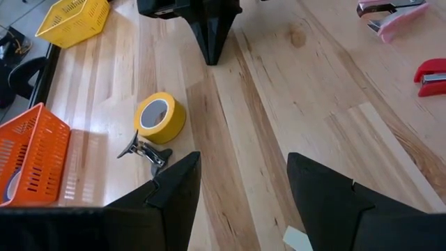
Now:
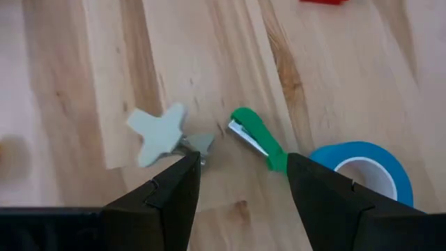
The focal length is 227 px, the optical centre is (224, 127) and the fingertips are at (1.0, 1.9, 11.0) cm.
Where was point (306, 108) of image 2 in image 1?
out of view
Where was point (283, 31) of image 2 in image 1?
[412, 129]
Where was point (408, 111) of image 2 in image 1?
out of view
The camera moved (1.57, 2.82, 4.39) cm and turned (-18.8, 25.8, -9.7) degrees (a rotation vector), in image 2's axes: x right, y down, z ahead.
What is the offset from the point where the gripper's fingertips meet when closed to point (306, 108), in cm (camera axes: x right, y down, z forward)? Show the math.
Match in image 1: out of view, so can't triangulate
Estimated depth ≈ 16.7 cm
Right of the camera = (x - centre x) × depth / focal length = (306 - 224) × 16.7 / 227 = 6.0 cm
Down from the camera = (y - centre y) × depth / focal length = (108 - 127) × 16.7 / 227 = -1.4 cm
From the fingertips = (right, down, depth) - fingertips = (6.0, -1.4, 16.7) - (1.0, 1.9, 11.0) = (5.0, -3.3, 5.7) cm
Would closing now pinch that exact spot? no
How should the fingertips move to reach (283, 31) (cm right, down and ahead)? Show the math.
Match in image 1: (412, 129)
Lens distortion: small
Without the rotation = (412, 129) rotated by (18.8, -25.8, 9.7) degrees = (286, 78)
Disparity in y = 78 - 31 = 47 px
Pixels from centre = 78 - 127 = -49 px
Depth = (focal length × move down - pixels from centre × move ahead) / disparity = (227 × 2.82 - (-49) × 4.39) / 47 = (640.14 - (-215.11)) / 47 = 855.25 / 47 = 18.2 cm
Right of the camera = (x - centre x) × depth / focal length = (283 - 224) × 18.2 / 227 = 4.7 cm
Down from the camera = (y - centre y) × depth / focal length = (31 - 127) × 18.2 / 227 = -7.7 cm
From the fingertips = (right, down, depth) - fingertips = (4.7, -7.7, 18.2) - (1.0, 1.9, 11.0) = (3.7, -9.6, 7.2) cm
Would closing now pinch that exact spot? no
